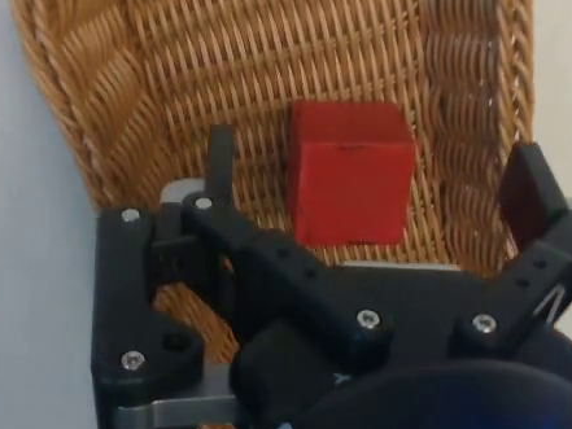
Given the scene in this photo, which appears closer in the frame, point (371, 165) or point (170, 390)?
point (170, 390)

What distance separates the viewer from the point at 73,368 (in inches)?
18.42

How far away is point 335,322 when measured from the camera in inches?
5.32

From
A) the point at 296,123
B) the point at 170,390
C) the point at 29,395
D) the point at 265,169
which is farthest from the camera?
the point at 29,395

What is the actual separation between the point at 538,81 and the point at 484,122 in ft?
0.20

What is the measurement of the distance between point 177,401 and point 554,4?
0.30 meters

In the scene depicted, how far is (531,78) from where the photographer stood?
12.96 inches

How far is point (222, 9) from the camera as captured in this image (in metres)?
0.35

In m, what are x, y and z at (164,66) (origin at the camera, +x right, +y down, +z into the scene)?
(-0.055, -0.067, 0.363)

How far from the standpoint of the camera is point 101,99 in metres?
0.33

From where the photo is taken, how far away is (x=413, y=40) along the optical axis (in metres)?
0.37

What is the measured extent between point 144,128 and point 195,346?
0.23 metres

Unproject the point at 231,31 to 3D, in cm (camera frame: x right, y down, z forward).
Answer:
(-2.4, -8.1, 35.7)

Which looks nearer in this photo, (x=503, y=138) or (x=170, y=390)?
(x=170, y=390)

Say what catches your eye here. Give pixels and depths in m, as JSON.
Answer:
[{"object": "red cube", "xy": [349, 171], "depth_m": 0.322}, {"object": "woven wicker basket", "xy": [170, 27], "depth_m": 0.355}]

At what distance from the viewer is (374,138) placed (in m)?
0.32

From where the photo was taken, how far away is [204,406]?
14.1cm

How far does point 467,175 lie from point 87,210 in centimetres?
19.4
